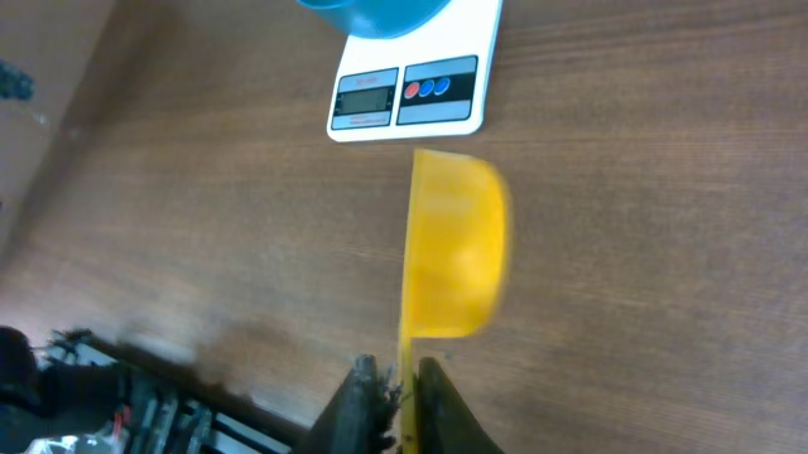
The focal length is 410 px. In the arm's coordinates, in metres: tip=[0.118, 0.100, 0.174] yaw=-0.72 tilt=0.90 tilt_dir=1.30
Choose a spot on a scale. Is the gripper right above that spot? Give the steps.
Scale: pixel (410, 83)
Spot straight below the gripper: (549, 378)
Error right in the image ≈ -0.084 m
Error up in the image ≈ 0.237 m
Image right, in the arm's axes = (cos(yaw), sin(yaw)) = (cos(-0.72), sin(-0.72)) = (0.752, -0.659)
Image up, in the arm's axes = (-sin(yaw), cos(yaw)) = (0.659, 0.752)
Move = error right × image right + error up × image up = -0.084 × (0.752, -0.659) + 0.237 × (0.659, 0.752) = (0.093, 0.234) m
Goal = tip + move = (0.118, 0.100) + (0.093, 0.234) = (0.211, 0.334) m
Distance to move = √(0.093² + 0.234²) = 0.252 m
Lined up (within 0.02 m)? 0.252 ≥ 0.02, so no
